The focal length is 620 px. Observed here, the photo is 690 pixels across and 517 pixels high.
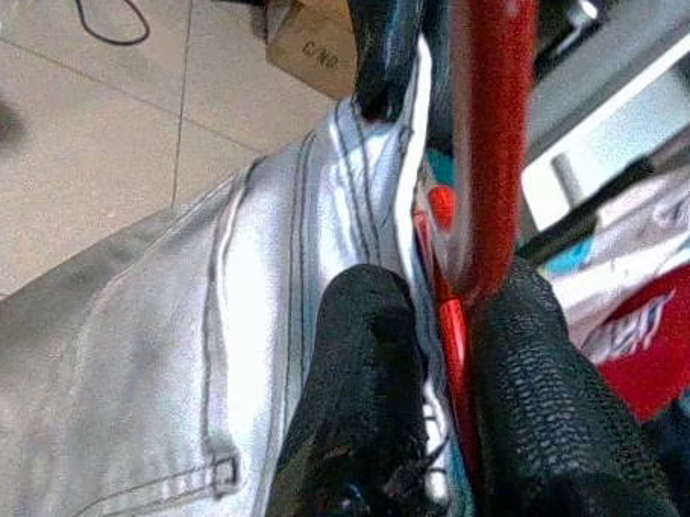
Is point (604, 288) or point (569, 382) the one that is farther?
point (604, 288)

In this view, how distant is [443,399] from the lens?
71 millimetres

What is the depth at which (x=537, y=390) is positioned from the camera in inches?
2.39

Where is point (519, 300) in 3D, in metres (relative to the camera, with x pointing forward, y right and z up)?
(0.071, 0.021, -0.005)

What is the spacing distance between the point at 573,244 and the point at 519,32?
827 millimetres

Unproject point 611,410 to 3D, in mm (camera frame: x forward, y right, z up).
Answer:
(60, 27, -15)

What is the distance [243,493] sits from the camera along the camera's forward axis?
0.10 metres

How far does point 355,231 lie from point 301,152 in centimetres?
4.1

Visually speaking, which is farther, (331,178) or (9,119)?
(9,119)

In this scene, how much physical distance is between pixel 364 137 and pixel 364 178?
1.4 cm

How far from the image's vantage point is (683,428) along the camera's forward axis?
1.909 ft

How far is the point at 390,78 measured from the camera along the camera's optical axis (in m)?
0.13

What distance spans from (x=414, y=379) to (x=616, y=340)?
2.124 feet

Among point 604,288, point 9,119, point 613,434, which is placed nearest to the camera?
point 613,434

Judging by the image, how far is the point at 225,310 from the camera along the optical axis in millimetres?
133

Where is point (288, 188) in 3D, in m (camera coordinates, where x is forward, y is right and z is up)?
(0.146, -0.013, 0.017)

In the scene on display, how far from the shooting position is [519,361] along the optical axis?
6.4 centimetres

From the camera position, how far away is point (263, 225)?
0.479 feet

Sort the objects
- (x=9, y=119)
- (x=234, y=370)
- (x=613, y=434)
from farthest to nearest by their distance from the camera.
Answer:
(x=9, y=119) > (x=234, y=370) > (x=613, y=434)

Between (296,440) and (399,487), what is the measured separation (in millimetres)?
12

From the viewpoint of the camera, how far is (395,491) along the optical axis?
0.201 feet

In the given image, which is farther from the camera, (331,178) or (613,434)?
(331,178)

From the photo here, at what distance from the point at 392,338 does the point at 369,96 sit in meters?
0.07
